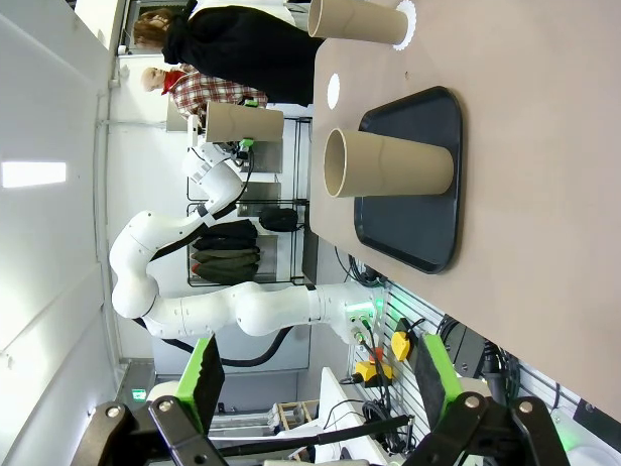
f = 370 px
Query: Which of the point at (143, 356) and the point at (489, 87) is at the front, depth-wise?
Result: point at (489, 87)
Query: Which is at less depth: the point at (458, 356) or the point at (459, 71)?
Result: point at (459, 71)
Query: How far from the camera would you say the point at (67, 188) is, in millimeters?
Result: 2919
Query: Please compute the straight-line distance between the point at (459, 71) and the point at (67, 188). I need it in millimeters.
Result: 3545
